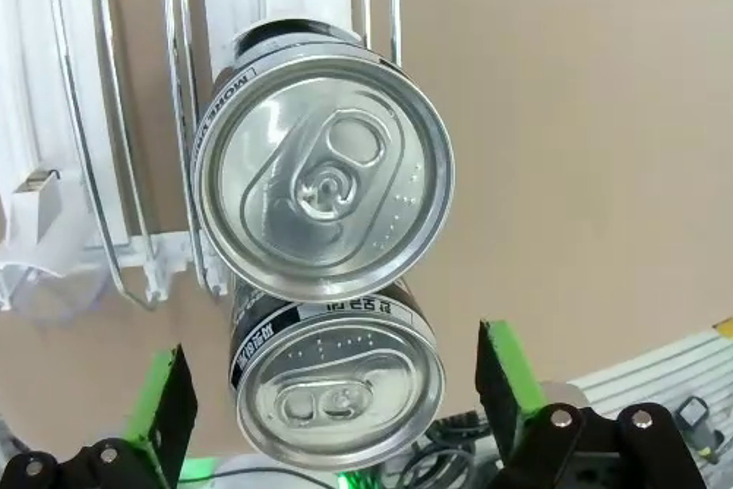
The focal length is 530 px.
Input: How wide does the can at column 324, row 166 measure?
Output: 2.2 inches
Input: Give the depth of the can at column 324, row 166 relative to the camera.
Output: 4.2 inches
